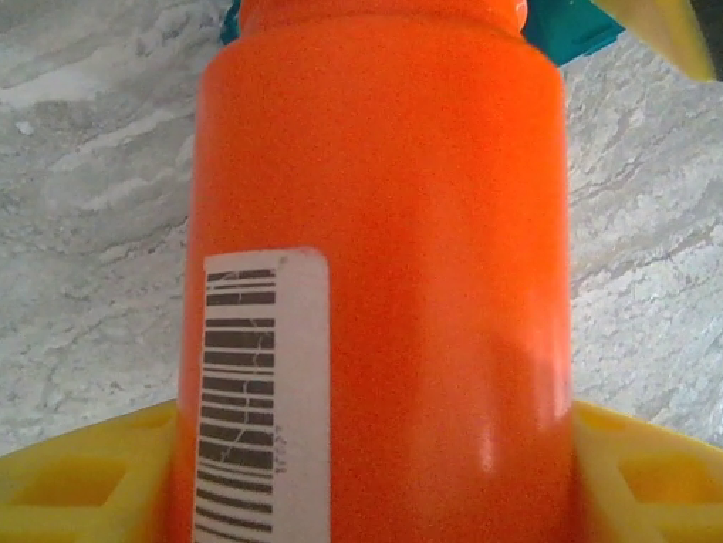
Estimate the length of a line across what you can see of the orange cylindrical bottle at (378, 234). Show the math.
Physical size ~ 4.6 cm
Endpoints: (191, 234), (567, 234)
Size in the image = 567 - 191 = 376 px
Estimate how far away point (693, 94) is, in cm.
15.9
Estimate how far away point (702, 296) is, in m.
0.176
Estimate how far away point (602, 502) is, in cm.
6.3
